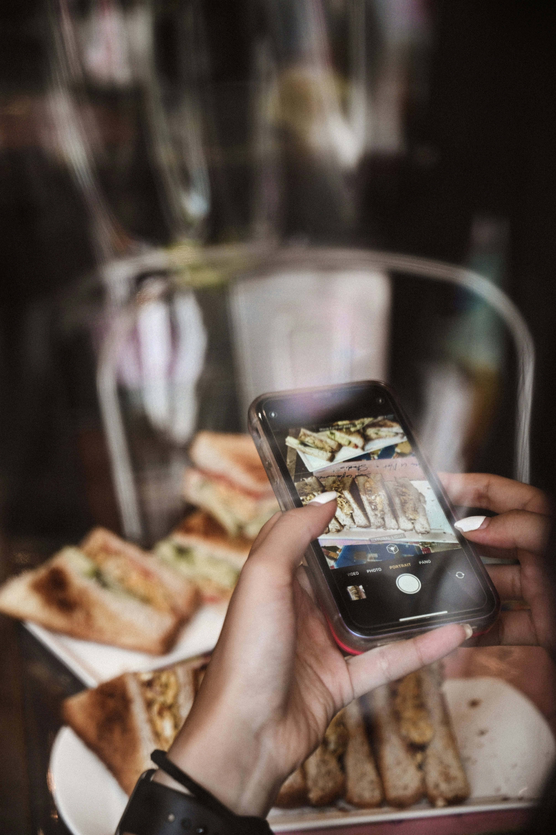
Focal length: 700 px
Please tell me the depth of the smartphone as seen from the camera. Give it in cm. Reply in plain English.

Estimated at 36.5 cm.

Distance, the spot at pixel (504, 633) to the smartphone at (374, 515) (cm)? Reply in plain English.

About 9.2 cm, straight-line.

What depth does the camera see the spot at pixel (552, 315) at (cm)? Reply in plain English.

Roughly 42.7 cm.

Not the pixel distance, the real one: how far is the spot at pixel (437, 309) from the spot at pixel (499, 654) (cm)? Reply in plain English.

~26.9 cm

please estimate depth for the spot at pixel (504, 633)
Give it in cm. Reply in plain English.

It's roughly 36.5 cm from the lens.

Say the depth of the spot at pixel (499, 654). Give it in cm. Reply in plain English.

Maybe 37.2 cm.

